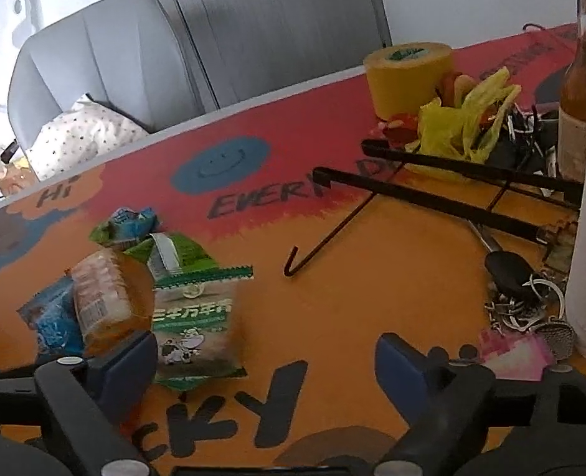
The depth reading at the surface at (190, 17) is 174.8 cm.
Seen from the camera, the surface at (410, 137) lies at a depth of 35.6 cm.
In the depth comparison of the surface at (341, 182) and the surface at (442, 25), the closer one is the surface at (341, 182).
